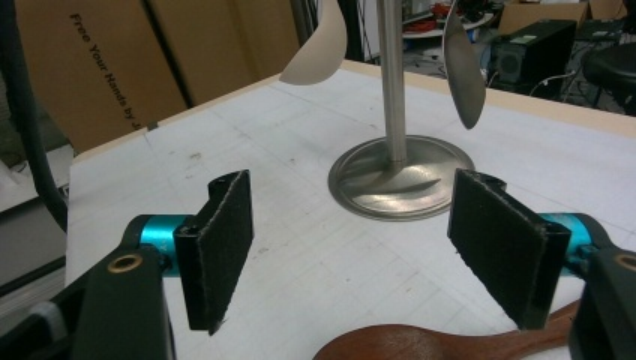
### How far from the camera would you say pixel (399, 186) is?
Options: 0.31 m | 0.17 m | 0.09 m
0.31 m

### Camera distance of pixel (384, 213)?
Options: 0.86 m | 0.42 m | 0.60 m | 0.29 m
0.29 m

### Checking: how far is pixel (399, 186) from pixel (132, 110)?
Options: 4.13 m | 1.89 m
1.89 m

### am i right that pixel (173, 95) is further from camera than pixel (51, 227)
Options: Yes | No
Yes

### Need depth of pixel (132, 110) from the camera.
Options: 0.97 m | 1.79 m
1.79 m

